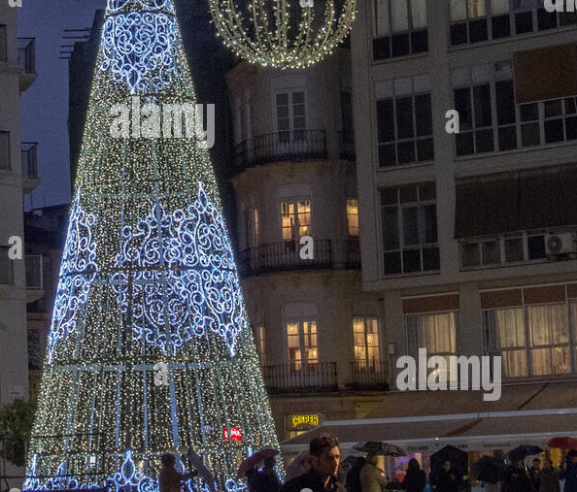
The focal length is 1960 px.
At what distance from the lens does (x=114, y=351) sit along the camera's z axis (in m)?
30.4

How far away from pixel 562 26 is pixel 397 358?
8940 millimetres

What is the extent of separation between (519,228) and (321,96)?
880 centimetres

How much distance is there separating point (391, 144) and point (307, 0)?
22402 mm

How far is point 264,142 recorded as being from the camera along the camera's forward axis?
5234 centimetres

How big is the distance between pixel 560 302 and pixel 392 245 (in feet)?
15.5

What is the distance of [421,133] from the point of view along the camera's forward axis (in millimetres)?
47797

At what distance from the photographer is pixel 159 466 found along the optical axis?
2956cm

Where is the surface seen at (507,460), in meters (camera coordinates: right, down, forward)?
(3.88, 3.81, 35.35)

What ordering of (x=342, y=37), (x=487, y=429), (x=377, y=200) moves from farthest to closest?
(x=377, y=200) > (x=487, y=429) > (x=342, y=37)

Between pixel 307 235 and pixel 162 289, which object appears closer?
pixel 162 289

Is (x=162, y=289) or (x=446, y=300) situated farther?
(x=446, y=300)

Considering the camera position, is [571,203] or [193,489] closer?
[193,489]

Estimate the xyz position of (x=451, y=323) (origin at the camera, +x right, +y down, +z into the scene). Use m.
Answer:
(3.89, 1.86, 47.43)

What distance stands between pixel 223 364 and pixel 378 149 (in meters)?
18.6

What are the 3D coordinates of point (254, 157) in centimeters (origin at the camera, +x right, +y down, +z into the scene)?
(-92, -237, 5259)

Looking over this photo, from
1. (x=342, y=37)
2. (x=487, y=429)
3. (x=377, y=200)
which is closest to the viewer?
(x=342, y=37)

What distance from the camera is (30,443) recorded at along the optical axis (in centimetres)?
3025

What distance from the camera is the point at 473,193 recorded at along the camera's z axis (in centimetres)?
4655

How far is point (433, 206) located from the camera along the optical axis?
47.5m

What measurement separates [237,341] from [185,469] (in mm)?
2167

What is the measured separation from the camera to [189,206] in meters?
30.4

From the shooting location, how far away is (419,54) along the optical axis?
47969 mm
